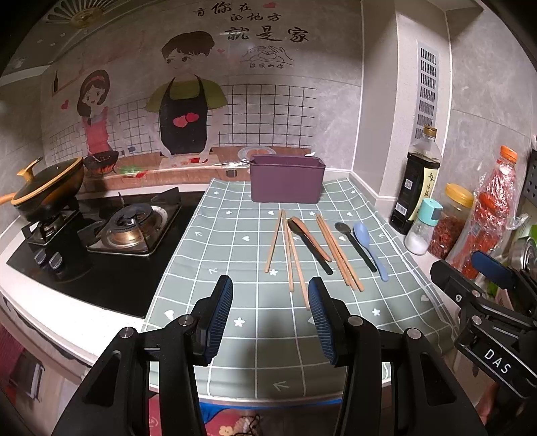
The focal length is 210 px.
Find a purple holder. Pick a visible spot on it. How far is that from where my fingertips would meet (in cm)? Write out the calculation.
Where the fingertips would meet: pixel (269, 280), depth ~ 13.1 cm
Purple holder: pixel (280, 177), depth ~ 49.7 cm
Ahead = object depth - fingertip depth = 49.7 - 13.1 = 36.6 cm
Right of the fingertips ~ 2.8 cm
Down from the fingertips ~ -15.4 cm
Straight-line distance = sqrt(ahead**2 + right**2 + down**2) = sqrt(36.6**2 + 2.8**2 + (-15.4)**2) = 39.8 cm
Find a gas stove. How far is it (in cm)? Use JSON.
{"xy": [105, 253], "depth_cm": 33.2}
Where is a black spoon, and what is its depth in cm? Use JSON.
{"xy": [342, 227], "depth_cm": 44.7}
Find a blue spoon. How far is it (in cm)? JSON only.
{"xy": [360, 230], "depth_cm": 40.9}
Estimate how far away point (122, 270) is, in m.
0.30
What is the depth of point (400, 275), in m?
0.32
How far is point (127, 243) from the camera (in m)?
0.36
